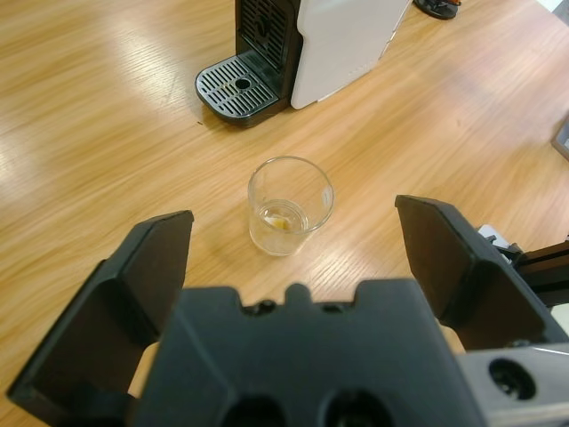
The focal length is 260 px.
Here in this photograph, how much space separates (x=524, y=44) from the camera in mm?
549

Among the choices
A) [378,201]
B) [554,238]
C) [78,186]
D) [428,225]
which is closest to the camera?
[428,225]

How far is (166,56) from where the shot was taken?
34.4cm

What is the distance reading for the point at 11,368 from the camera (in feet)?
0.662

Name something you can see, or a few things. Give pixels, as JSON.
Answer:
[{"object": "glass", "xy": [291, 207]}]

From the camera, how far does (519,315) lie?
0.064 meters

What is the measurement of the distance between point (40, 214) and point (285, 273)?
0.243 meters

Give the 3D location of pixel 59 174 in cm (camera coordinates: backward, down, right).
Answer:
(-26.5, -5.7, -23.5)

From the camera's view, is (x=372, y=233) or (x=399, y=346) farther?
(x=372, y=233)

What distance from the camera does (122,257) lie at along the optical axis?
7.9 cm

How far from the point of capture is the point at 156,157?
292 millimetres

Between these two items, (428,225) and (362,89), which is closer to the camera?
(428,225)

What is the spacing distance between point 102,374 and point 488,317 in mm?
107

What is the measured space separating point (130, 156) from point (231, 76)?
0.497 ft

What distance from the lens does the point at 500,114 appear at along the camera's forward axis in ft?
1.433

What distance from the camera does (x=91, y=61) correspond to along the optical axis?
0.319 m

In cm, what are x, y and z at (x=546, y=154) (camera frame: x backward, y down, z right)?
(-42.7, -12.6, 42.4)

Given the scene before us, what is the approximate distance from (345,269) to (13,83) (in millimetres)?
435
